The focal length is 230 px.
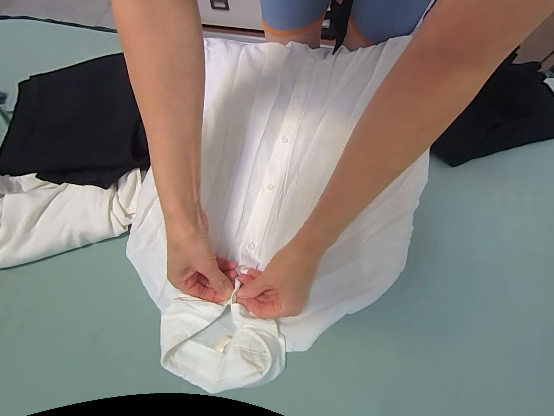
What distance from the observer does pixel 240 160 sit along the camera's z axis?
1.287 ft

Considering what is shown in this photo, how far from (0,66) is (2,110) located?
0.130 metres

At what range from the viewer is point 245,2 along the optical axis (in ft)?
3.340

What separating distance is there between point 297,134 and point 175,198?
0.789 ft

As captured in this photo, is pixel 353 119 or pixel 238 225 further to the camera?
pixel 353 119

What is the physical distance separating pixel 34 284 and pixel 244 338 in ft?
1.029

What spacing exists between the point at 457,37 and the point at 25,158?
0.582 meters

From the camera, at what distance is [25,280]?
338 mm

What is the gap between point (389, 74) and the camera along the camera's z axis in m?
0.225

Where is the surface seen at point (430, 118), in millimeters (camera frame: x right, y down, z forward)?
(131, -77, 199)

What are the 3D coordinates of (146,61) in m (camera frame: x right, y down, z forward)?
(-0.124, -0.139, 0.221)

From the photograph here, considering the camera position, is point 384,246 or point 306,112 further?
point 306,112

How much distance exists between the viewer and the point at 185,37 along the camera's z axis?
23.1cm

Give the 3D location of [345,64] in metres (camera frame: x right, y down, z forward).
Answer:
(0.129, -0.269, 0.438)

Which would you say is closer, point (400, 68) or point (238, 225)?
point (400, 68)

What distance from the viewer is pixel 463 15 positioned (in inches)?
6.47

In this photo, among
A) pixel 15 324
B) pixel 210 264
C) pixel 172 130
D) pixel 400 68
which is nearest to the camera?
pixel 400 68

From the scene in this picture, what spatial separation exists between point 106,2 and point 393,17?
234.2cm

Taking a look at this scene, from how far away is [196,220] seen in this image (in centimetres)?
26.9

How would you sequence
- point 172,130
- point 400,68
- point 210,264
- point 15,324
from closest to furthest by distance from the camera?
point 400,68, point 172,130, point 210,264, point 15,324

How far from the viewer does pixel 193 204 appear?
268mm

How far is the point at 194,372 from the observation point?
11.58 inches

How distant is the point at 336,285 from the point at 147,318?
31.7cm
